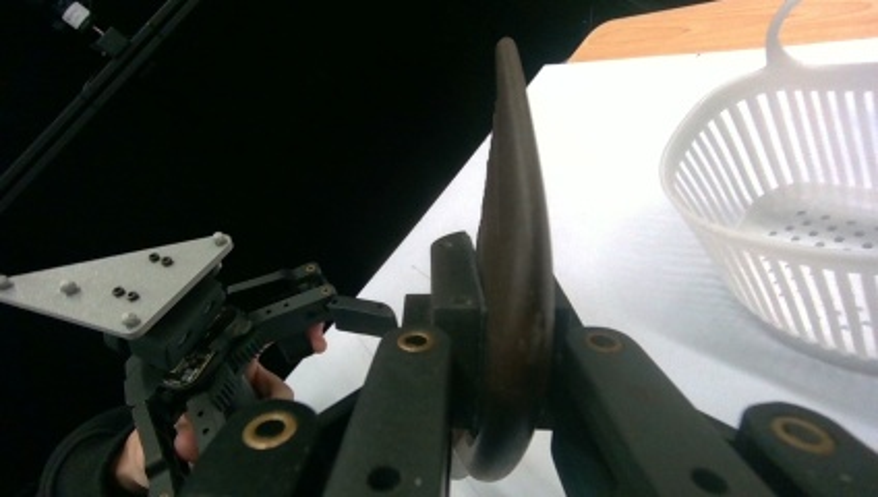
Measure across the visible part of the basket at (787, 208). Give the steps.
Actual size ≈ 14.1 cm
Edges: (769, 30), (769, 328)
Apparent size = 328 - 30 = 298 px
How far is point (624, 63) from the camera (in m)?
0.453
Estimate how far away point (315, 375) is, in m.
0.482
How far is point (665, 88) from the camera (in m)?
0.394
